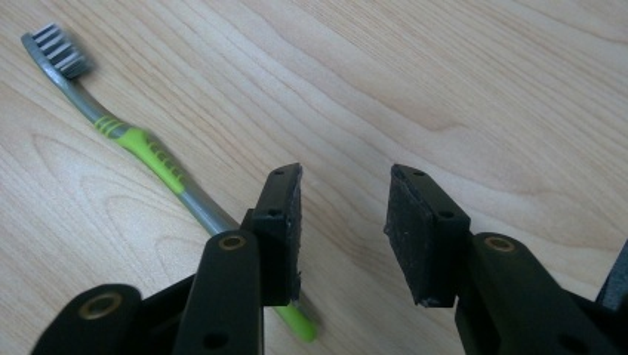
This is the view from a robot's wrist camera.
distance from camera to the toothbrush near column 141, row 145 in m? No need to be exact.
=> 0.14 m.
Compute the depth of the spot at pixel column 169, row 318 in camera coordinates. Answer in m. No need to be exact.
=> 0.06 m.
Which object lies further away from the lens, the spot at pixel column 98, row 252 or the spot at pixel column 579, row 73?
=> The spot at pixel column 579, row 73.
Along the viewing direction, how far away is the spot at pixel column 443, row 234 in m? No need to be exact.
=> 0.07 m.
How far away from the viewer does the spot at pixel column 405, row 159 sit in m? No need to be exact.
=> 0.15 m.
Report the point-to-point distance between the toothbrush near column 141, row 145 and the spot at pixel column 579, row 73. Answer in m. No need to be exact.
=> 0.22 m.
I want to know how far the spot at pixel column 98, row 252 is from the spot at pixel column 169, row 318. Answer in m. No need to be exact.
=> 0.10 m.
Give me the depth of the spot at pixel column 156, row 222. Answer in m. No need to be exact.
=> 0.14 m.
